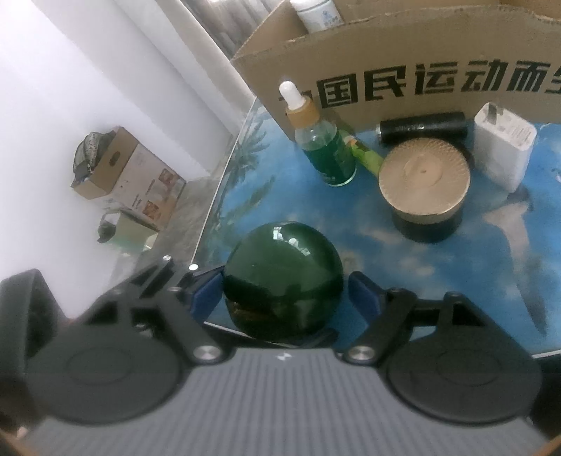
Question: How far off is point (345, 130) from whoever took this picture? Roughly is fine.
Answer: ~25 centimetres.

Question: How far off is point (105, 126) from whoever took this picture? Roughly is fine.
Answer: ~99 centimetres.

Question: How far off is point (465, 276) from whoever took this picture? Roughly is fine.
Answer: ~14 centimetres.

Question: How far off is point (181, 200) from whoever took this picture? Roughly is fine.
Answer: ~127 centimetres.

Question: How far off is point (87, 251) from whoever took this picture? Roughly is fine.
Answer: ~116 centimetres.

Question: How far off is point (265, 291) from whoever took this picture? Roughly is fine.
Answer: ~12 centimetres.

